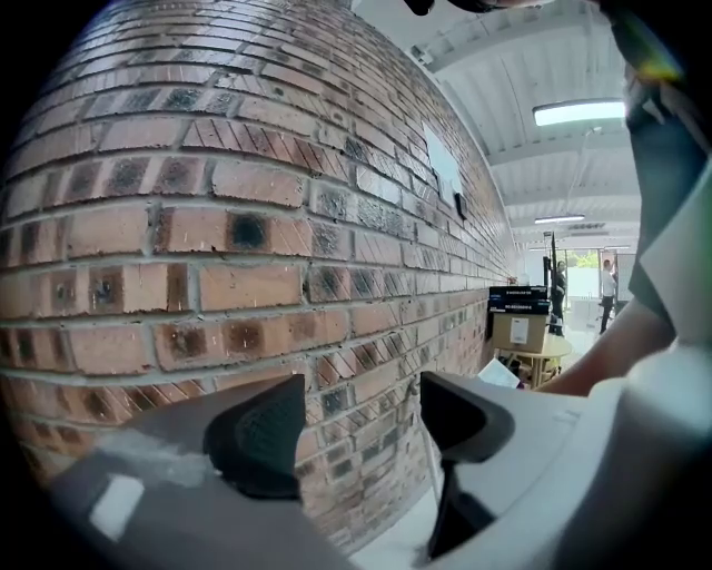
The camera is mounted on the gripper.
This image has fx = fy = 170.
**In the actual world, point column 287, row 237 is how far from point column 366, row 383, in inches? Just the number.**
10.2

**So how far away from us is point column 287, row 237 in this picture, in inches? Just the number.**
7.3

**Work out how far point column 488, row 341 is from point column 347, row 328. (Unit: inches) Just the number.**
47.7

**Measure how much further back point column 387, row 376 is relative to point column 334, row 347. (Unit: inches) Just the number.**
2.9

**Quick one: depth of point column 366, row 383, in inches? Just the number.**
10.6

